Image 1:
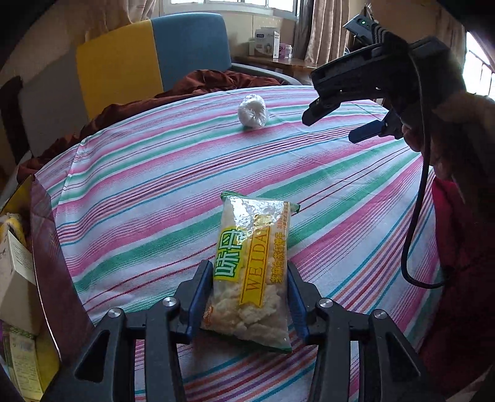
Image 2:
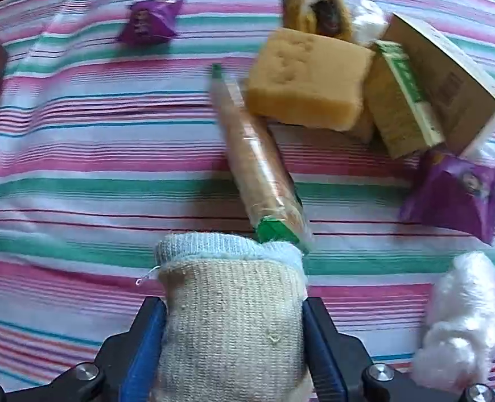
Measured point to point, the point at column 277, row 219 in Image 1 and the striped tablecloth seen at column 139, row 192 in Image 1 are 14.0 centimetres apart.
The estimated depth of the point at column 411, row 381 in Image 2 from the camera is 7.0 centimetres.
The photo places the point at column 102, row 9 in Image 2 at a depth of 32.2 centimetres.
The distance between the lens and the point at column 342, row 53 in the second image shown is 18.5 centimetres.
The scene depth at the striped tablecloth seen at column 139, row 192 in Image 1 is 16.9 centimetres.
